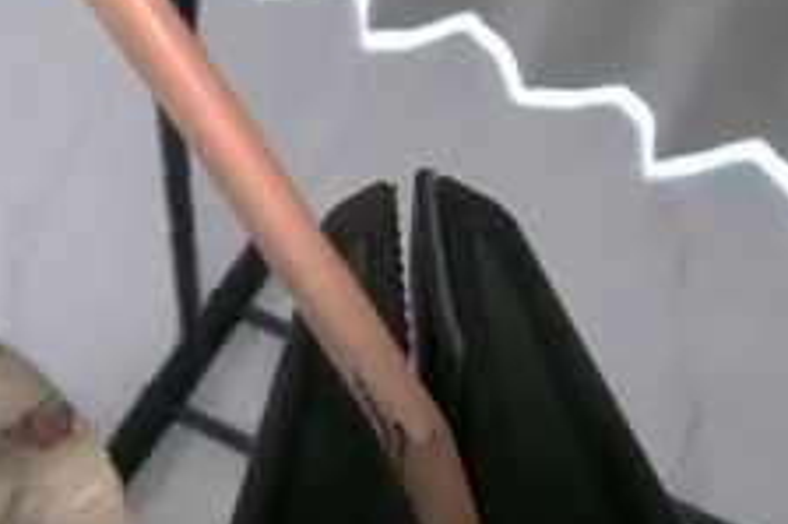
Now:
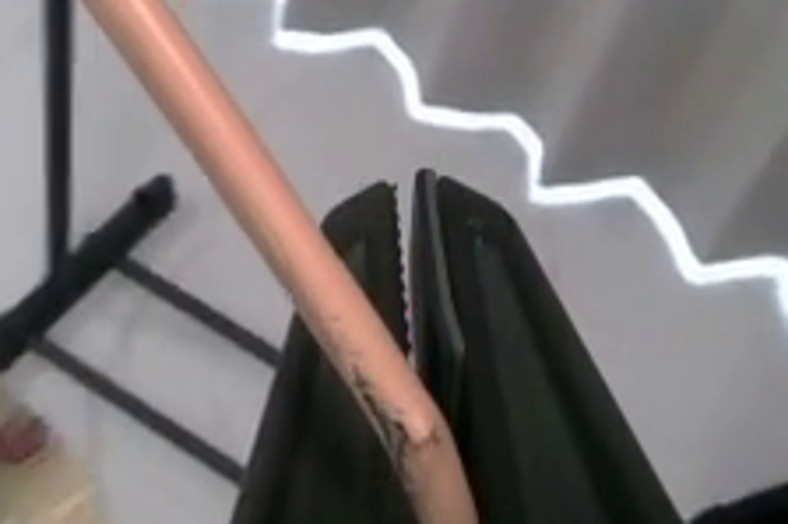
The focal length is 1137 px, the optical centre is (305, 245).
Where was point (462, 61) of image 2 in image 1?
[565, 35]
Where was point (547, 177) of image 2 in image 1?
[661, 150]
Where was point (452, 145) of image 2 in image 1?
[556, 126]
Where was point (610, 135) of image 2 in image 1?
[729, 100]
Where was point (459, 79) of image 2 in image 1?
[561, 55]
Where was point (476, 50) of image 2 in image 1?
[579, 22]
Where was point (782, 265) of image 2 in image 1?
out of view
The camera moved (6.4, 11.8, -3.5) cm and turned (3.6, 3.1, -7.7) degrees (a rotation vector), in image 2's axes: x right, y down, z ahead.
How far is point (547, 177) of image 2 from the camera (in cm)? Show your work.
Match in image 1: (661, 150)
Lens distortion: small
With the camera's turn undone = (661, 150) rotated by (-3.6, -3.1, 7.7) degrees = (599, 266)
Parallax in y = 266 - 177 = 89 px
Pixels from centre = 266 - 245 = 21 px
Depth = (focal length * move down - pixels from centre * move ahead) / parallax = (1137 * 11.8 - 21 * (-3.5)) / 89 = (13416.6 - (-73.5)) / 89 = 13490.1 / 89 = 151.6 cm
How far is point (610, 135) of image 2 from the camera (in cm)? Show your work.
Match in image 1: (729, 100)
Lens distortion: small
With the camera's turn undone = (729, 100) rotated by (-3.6, -3.1, 7.7) degrees = (669, 227)
Parallax in y = 227 - 135 = 92 px
Pixels from centre = 227 - 245 = -18 px
Depth = (focal length * move down - pixels from centre * move ahead) / parallax = (1137 * 11.8 - (-18) * (-3.5)) / 92 = (13416.6 - 63) / 92 = 13353.6 / 92 = 145.1 cm
